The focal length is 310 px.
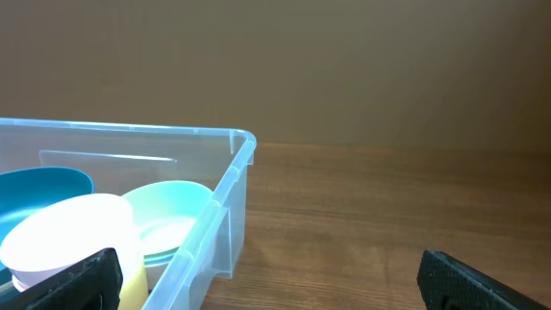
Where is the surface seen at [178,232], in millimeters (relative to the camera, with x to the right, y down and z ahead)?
(-113, 90, 364)

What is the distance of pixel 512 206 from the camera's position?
43.5cm

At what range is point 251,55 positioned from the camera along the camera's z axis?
567 mm

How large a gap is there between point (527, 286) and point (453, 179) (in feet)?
0.70

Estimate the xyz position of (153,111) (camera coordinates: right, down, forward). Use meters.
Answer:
(-0.253, -0.091, 0.645)

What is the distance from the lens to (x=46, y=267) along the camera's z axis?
0.591 feet

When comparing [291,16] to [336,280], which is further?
[291,16]

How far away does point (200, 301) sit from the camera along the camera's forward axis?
30.2 cm

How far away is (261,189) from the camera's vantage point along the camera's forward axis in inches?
19.24

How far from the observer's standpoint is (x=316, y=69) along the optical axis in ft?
1.86

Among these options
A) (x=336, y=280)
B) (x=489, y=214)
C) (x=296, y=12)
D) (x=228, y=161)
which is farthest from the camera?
(x=296, y=12)

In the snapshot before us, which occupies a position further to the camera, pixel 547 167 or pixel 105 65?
pixel 105 65

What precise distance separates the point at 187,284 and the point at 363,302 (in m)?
0.20

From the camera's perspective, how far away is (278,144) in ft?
2.08

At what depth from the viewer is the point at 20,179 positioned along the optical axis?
38.0cm

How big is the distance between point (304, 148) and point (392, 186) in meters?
0.19

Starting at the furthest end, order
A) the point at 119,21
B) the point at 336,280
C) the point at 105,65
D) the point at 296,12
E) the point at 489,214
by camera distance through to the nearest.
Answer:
1. the point at 105,65
2. the point at 119,21
3. the point at 296,12
4. the point at 489,214
5. the point at 336,280

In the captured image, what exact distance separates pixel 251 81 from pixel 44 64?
425 millimetres

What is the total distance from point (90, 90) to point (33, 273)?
55.9cm

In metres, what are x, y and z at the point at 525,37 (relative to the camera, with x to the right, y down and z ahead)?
(0.411, -0.194, 0.502)

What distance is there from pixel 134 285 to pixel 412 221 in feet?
1.11

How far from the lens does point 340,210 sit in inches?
17.19

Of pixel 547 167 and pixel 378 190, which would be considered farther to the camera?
pixel 547 167
